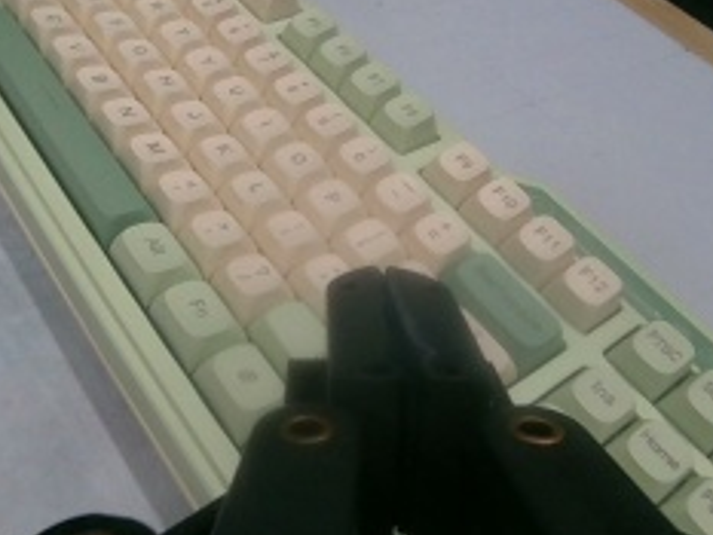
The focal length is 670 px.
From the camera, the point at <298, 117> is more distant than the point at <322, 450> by 161 millimetres.
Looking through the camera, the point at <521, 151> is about 303 millimetres away.
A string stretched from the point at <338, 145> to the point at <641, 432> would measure 125 millimetres.
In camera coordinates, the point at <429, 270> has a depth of 198 millimetres.
